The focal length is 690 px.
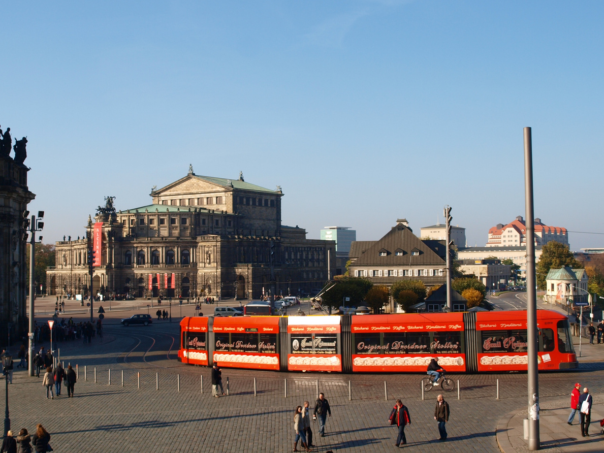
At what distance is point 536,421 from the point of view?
19440 mm

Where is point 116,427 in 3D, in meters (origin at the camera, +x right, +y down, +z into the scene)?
(-6.32, 6.85, 23.45)

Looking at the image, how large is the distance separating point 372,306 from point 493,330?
4308 cm

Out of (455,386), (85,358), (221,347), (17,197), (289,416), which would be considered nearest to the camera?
(289,416)

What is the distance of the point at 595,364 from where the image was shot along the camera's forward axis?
116 feet

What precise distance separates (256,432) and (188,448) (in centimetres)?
272

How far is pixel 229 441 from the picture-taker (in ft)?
70.2

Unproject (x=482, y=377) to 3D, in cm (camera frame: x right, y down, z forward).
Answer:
(822, 687, 3194)

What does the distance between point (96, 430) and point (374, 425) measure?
9.26m

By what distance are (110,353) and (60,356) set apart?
3.25 m

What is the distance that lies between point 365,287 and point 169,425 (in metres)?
55.4

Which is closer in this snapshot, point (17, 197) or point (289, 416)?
point (289, 416)

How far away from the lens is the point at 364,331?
33.3 meters

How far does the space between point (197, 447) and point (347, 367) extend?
14073mm

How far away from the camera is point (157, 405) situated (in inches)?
1073

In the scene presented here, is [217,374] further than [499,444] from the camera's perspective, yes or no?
Yes

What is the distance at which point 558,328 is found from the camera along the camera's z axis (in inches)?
1243

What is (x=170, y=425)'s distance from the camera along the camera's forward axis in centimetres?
2351

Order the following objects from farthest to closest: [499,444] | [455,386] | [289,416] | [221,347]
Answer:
[221,347]
[455,386]
[289,416]
[499,444]

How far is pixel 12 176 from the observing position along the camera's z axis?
5177 cm

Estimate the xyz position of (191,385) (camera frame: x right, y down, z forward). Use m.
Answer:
(-5.07, 7.31, 31.76)

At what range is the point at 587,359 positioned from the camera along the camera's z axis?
37512 mm

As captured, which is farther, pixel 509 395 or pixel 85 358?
pixel 85 358
